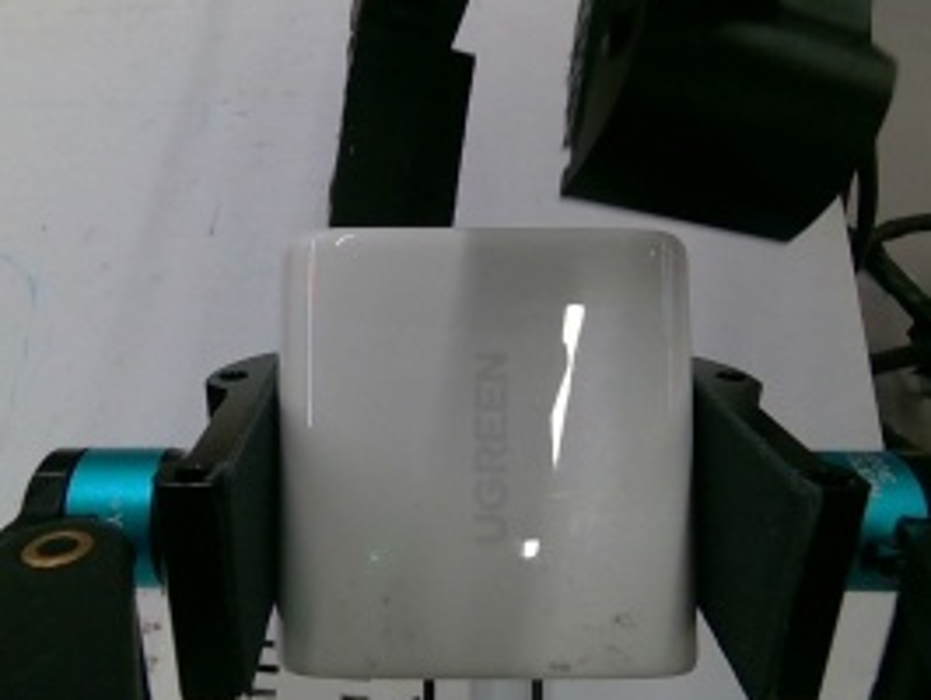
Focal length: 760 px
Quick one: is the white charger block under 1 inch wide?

Nope.

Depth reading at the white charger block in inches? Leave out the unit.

3.5

